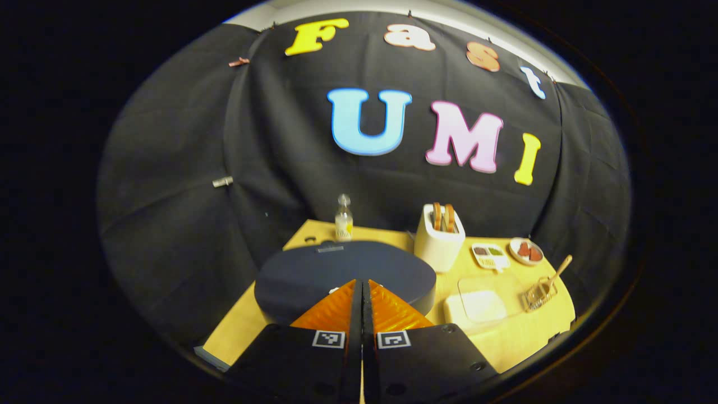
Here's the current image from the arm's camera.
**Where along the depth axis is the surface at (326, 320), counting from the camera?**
8.1 centimeters

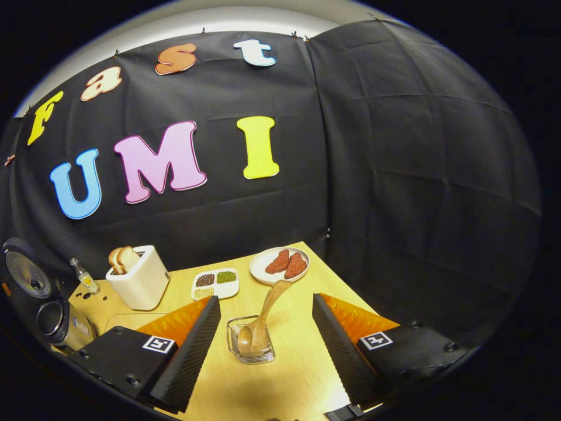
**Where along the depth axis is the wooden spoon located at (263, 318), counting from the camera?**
28.6 centimeters

